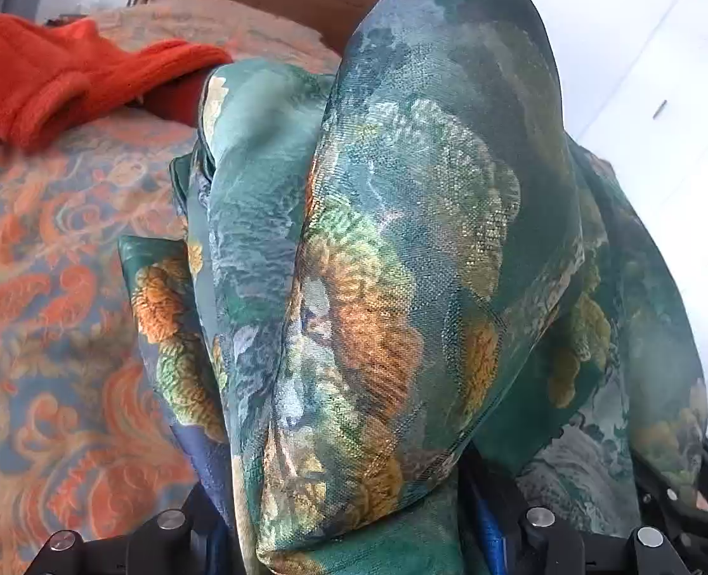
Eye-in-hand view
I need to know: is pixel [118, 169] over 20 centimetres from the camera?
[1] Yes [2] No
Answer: [1]
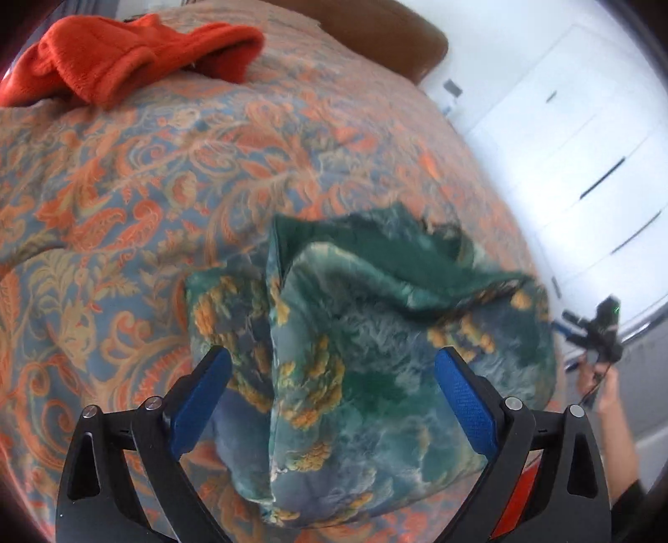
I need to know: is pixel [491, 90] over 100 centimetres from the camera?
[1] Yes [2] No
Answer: [1]
